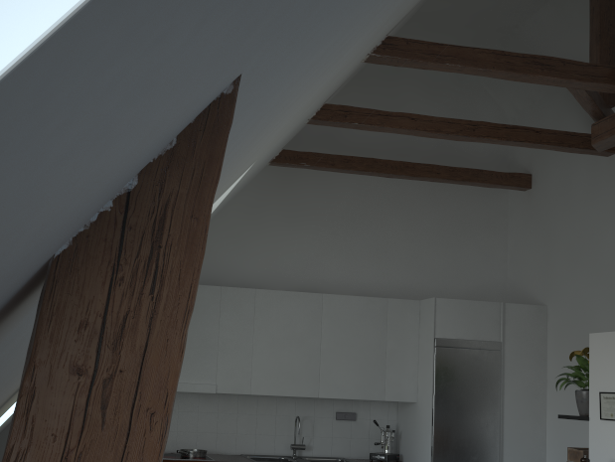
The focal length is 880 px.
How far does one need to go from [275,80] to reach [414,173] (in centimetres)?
683

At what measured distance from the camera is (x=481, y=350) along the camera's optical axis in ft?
25.1

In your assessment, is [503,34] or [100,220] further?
[503,34]

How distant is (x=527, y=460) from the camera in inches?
300

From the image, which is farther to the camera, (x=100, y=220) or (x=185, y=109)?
(x=100, y=220)

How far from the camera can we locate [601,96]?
620 cm

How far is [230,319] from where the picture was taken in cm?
745

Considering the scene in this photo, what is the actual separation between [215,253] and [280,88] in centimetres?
643

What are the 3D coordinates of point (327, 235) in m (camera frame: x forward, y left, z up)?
(8.28, -0.18, -0.05)

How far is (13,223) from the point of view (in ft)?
1.85

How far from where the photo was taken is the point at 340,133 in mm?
8475

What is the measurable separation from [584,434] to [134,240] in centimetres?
692

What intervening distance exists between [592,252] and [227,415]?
3398 millimetres

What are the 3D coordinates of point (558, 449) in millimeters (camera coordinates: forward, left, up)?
(7504, -2125, -1853)

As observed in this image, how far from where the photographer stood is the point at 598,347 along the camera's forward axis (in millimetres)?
5984

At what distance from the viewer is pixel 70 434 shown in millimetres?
830

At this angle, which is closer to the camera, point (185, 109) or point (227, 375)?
point (185, 109)

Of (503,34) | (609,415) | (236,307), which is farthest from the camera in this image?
(503,34)

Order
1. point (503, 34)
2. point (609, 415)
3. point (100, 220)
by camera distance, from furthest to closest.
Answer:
point (503, 34), point (609, 415), point (100, 220)

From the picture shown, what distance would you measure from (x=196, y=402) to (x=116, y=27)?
297 inches

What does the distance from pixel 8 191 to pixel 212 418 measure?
746cm

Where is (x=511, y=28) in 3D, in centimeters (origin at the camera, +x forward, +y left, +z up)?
(798, -178, 178)

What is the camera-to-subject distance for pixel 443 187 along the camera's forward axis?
8.66m
